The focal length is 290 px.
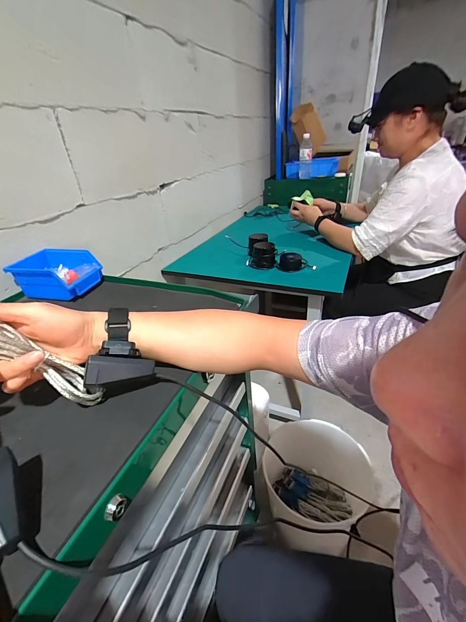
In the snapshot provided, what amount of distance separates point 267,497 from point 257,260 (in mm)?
784

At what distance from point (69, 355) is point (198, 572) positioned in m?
0.453

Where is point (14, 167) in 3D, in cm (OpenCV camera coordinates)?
(-44.1, -29.0, 57.9)

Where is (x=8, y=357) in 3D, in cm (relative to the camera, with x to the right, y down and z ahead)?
(-22.6, 4.7, 28.8)

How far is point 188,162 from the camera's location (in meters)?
1.154

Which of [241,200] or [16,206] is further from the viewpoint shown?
[241,200]

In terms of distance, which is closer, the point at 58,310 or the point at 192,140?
the point at 58,310

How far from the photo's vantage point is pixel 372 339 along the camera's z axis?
0.287 metres

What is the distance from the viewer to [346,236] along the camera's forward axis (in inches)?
40.31

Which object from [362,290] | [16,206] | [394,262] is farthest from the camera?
[362,290]

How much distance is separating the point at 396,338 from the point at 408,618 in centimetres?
22.8

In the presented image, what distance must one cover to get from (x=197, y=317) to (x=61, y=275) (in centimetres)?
42.0

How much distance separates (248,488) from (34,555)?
2.126 ft

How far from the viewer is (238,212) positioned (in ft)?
4.947

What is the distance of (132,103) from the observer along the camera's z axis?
114.2 cm

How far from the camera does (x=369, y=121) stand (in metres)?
0.943

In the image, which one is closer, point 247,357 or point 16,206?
point 247,357

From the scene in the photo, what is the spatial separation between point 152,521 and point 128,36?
118.9 centimetres

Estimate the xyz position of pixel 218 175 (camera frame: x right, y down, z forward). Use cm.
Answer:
(-6.7, -60.4, 127.7)

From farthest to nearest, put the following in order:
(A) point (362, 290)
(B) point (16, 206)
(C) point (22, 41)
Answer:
(A) point (362, 290) → (C) point (22, 41) → (B) point (16, 206)

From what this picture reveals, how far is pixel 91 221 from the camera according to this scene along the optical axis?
743mm

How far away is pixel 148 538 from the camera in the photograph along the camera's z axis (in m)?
0.349

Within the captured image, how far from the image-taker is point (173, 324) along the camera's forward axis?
0.355m
